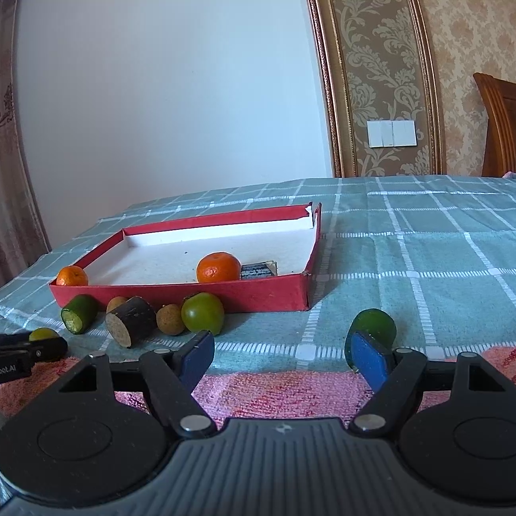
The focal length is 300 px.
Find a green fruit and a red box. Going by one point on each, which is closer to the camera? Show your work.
Green fruit: pixel (203, 310), depth ≈ 21.7 cm
Red box: pixel (285, 233), depth ≈ 39.0 cm
Comparison: 21.7 < 39.0
Closer to the camera: green fruit
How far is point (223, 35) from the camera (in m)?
0.76
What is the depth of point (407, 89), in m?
0.79
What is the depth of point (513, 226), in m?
0.33
